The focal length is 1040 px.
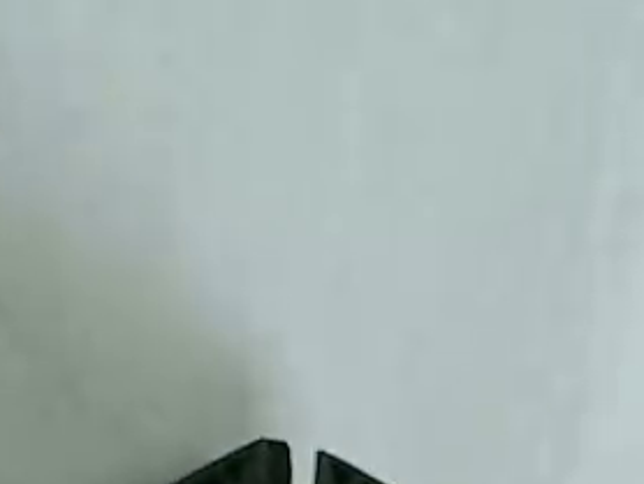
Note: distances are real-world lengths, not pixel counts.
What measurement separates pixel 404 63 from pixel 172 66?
0.029 m

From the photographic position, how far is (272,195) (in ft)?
0.430

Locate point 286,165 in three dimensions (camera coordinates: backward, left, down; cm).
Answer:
(-13.1, 0.4, -0.9)

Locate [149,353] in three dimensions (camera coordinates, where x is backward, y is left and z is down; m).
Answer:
(-0.127, 0.021, 0.014)

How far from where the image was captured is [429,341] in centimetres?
13.4

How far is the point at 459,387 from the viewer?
0.135 metres

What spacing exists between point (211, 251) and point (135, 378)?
0.018 metres

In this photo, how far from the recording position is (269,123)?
0.430 ft

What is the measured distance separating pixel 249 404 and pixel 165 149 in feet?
0.108

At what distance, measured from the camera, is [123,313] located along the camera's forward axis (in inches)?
5.00

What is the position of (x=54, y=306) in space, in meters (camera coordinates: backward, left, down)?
(-0.126, 0.032, 0.008)

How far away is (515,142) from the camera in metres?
0.137

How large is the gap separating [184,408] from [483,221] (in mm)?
45

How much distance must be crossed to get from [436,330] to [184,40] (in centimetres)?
4.8

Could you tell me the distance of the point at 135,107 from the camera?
12.8cm

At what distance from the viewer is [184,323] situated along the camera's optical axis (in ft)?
0.421

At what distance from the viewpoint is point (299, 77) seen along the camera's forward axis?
0.132 m
